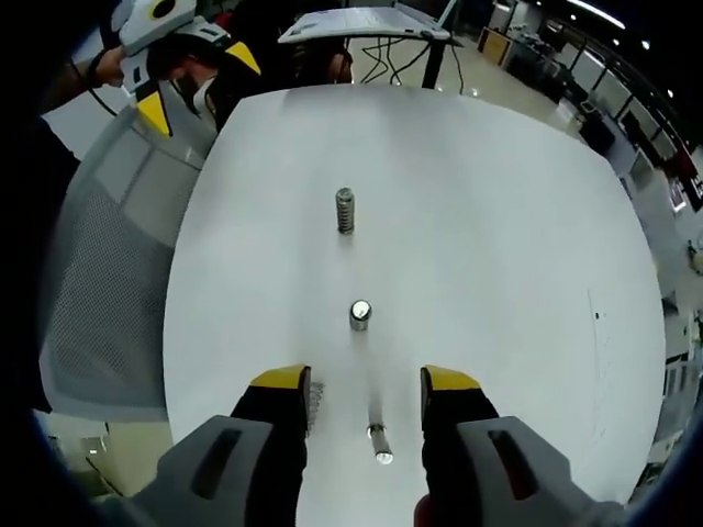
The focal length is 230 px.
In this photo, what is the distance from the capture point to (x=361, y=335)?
0.20 meters

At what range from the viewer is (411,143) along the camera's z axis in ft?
0.95

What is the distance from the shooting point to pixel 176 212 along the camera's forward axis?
289mm

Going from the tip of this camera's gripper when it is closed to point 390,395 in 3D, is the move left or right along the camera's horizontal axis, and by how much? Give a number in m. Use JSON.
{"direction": "right", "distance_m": 0.022}

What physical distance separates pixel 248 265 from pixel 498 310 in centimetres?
26.2

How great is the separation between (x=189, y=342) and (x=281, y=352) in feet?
0.35

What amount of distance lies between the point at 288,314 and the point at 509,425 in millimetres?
190

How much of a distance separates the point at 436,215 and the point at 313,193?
0.14 meters

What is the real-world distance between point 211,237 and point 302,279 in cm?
12.7

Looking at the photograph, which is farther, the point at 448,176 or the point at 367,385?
the point at 448,176

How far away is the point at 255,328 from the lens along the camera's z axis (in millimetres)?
197

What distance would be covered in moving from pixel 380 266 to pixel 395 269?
0.01 metres

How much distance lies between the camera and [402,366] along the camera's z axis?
0.624 feet

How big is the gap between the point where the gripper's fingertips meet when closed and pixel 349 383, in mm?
70

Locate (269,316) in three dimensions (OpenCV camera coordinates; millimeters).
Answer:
(-84, 45, 201)

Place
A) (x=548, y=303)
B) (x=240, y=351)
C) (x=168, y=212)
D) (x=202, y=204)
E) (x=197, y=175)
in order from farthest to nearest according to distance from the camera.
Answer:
(x=197, y=175) → (x=168, y=212) → (x=202, y=204) → (x=548, y=303) → (x=240, y=351)

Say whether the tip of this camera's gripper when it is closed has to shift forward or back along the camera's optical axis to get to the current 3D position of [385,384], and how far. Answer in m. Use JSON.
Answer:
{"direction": "forward", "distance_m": 0.058}

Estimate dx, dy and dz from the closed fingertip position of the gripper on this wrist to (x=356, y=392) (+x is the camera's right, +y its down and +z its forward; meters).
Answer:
(-0.007, 0.045, 0.055)

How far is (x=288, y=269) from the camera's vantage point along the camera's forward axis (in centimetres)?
21.9

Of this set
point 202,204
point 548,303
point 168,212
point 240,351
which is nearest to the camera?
point 240,351

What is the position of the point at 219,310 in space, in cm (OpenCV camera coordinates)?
(-14.2, 4.2, 20.1)

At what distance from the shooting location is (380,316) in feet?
0.68

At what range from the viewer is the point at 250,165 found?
26.8 centimetres

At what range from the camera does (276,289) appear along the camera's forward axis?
0.693ft

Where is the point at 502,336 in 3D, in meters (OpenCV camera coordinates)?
(0.146, 0.070, 0.200)

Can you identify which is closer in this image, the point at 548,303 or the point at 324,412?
the point at 324,412

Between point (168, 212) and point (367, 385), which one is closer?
point (367, 385)
